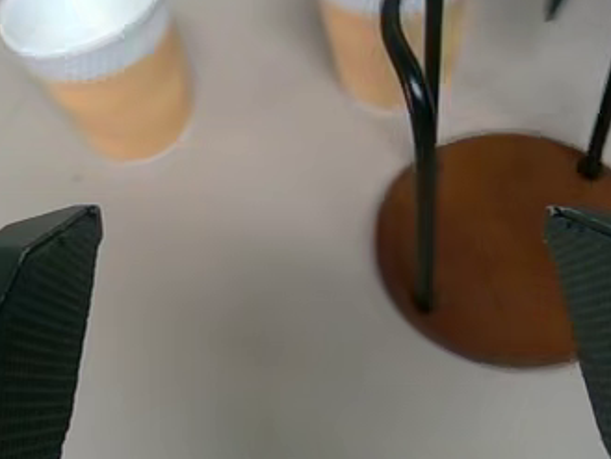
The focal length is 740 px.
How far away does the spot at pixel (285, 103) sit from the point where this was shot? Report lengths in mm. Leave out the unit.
363
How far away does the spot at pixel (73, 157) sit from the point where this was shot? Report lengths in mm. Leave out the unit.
364
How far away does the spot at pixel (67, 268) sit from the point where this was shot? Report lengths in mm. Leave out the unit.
89
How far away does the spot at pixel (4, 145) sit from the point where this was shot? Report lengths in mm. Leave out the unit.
375
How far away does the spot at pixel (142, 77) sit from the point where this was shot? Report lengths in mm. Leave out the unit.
312
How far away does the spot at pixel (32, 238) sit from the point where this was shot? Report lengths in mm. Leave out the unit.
80
